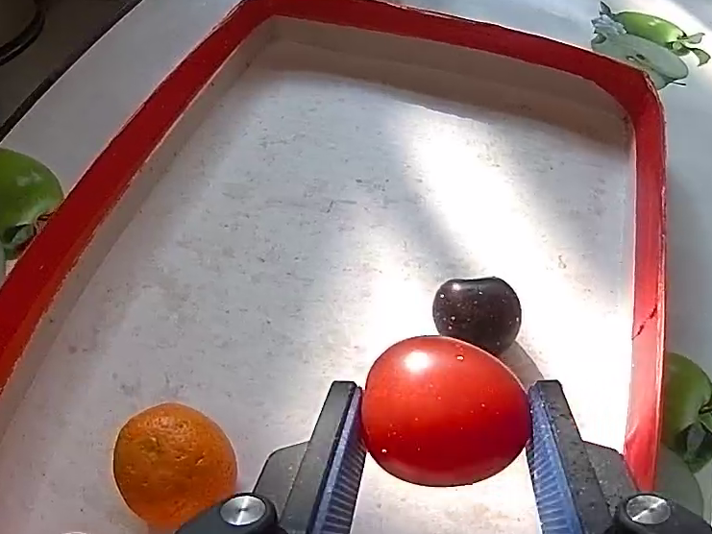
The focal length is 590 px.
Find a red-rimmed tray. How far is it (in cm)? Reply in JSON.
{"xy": [651, 210], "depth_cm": 22.0}
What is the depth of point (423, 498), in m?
0.165
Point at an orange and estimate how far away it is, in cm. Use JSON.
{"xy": [173, 463], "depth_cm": 13.4}
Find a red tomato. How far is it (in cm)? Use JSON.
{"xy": [445, 410], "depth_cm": 10.6}
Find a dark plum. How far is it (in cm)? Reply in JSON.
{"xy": [476, 311], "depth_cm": 18.2}
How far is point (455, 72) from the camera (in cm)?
28.6
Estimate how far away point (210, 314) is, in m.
0.195
